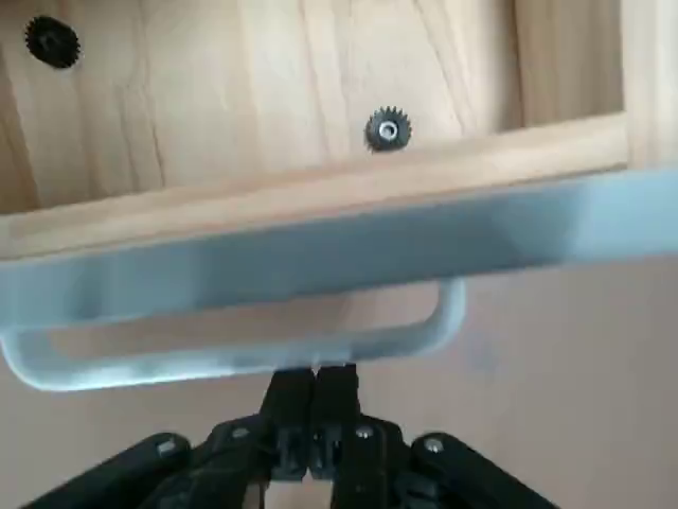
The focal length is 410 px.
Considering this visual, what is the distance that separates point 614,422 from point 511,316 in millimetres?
141

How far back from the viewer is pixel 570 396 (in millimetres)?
384

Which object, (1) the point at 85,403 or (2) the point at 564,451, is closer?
(2) the point at 564,451

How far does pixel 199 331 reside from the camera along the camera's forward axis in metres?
0.421

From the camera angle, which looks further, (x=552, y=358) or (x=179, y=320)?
(x=179, y=320)

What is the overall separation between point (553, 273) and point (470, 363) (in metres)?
0.113

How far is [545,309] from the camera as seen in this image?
0.376 metres

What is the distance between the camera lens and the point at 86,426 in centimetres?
45.4

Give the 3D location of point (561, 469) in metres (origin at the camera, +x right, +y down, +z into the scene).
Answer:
(0.213, 0.204, 0.394)

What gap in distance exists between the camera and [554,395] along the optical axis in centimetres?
38.6

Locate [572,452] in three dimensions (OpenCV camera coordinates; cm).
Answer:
(22.2, 18.6, 39.1)

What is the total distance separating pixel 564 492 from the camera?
39.7 cm

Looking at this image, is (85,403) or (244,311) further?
(85,403)

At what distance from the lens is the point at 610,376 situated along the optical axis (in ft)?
1.236

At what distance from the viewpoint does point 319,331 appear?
15.96 inches

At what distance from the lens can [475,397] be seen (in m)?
0.395

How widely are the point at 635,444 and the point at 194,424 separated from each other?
437 millimetres

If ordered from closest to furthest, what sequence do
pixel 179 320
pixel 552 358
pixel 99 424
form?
pixel 552 358 → pixel 179 320 → pixel 99 424

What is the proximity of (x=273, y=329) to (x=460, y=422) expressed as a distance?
8.09 inches

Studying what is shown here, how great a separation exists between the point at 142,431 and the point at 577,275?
18.59 inches

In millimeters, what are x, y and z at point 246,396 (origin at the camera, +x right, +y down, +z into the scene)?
(-99, 142, 424)

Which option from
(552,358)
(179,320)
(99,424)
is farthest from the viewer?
(99,424)

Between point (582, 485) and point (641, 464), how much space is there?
0.186 feet
